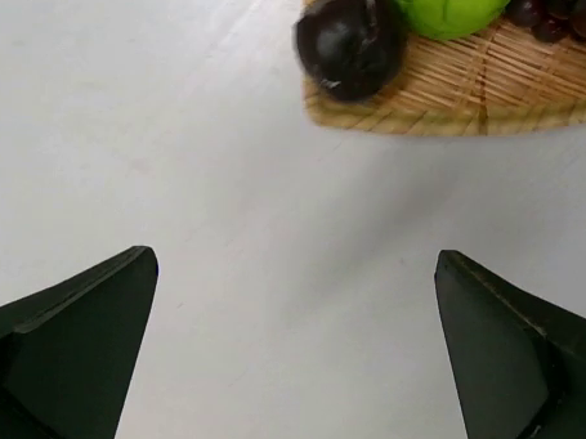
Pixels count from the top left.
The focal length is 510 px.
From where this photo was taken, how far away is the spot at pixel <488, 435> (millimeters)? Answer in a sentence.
The z-distance from the camera to the spot at pixel <488, 435> is 104 millimeters.
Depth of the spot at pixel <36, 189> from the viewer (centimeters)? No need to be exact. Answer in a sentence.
From where the picture was taken, the spot at pixel <36, 189> is about 38 centimeters away.
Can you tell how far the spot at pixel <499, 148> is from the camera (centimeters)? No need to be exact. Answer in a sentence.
The spot at pixel <499, 148> is at a depth of 30 centimeters.
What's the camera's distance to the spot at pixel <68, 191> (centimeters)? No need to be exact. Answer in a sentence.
The spot at pixel <68, 191> is at a depth of 37 centimeters.
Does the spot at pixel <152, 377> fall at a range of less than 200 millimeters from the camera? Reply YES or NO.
NO
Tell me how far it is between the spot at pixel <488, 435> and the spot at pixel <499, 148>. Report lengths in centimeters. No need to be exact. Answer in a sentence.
The distance separating the spot at pixel <488, 435> and the spot at pixel <499, 148> is roughly 24 centimeters.
